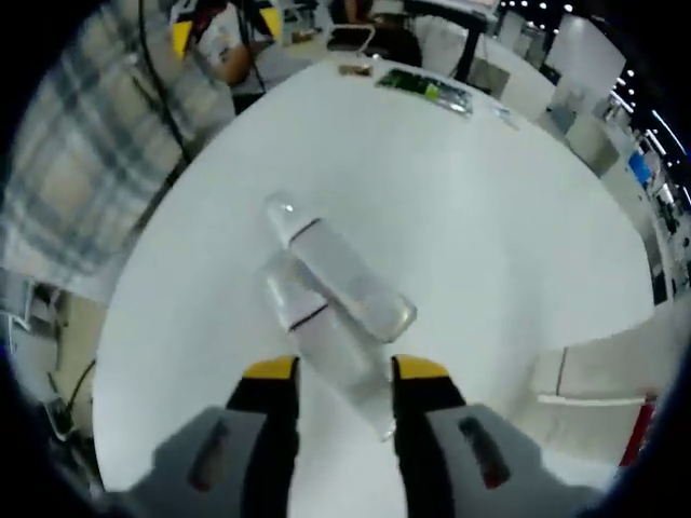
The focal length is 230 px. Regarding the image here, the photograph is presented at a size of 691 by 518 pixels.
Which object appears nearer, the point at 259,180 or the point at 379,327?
the point at 379,327

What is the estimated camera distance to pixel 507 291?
0.486 feet

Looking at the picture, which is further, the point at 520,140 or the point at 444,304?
the point at 520,140

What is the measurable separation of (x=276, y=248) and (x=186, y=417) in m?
0.152

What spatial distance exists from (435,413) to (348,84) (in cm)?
37.2

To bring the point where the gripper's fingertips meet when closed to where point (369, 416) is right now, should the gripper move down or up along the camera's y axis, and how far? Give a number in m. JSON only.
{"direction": "down", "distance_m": 0.035}

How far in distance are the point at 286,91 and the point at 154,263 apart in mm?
281

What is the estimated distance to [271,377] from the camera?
0.084m

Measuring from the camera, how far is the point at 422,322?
13.9cm

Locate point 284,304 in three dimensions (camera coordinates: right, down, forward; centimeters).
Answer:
(-3.3, 2.5, 11.6)

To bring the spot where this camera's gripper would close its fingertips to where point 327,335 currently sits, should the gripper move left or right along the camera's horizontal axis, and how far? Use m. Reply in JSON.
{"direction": "left", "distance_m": 0.021}

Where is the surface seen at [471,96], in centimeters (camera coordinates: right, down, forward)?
(22.8, -29.2, 28.5)

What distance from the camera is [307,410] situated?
11.5cm

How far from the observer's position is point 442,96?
0.265m

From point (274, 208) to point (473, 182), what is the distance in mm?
186

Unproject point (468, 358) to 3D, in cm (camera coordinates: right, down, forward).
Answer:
(8.5, 7.0, 12.9)

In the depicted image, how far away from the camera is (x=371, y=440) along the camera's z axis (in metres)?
0.108

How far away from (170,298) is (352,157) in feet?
0.658

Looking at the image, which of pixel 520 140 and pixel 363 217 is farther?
pixel 520 140

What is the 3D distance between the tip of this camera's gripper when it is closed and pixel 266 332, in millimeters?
63

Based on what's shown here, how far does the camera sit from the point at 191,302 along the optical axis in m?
0.138

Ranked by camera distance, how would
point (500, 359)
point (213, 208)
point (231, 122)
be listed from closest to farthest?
point (500, 359)
point (213, 208)
point (231, 122)

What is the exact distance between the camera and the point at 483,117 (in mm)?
256

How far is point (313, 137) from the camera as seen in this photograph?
0.206m

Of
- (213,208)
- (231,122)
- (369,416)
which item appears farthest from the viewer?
(231,122)

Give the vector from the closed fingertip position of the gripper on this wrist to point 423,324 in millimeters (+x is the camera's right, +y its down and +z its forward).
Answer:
(40, -11, 11)

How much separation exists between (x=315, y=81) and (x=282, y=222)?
28.3 centimetres
